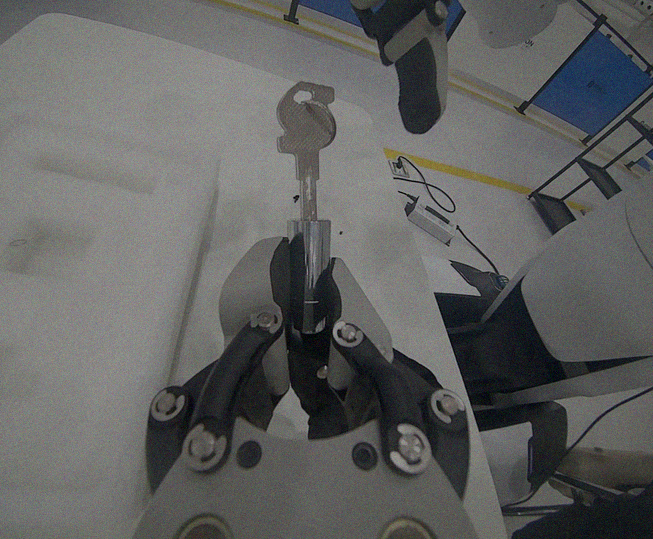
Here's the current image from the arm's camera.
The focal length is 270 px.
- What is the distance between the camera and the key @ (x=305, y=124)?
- 4.2in
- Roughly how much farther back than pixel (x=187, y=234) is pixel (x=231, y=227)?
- 2.8in
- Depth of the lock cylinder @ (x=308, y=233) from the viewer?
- 4.5in
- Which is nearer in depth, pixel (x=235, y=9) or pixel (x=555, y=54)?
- Pixel (x=235, y=9)
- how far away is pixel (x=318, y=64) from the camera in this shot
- 80.8in
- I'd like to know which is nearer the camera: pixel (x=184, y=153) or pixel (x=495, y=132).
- Pixel (x=184, y=153)
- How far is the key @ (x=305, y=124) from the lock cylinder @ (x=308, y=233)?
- 1.7in
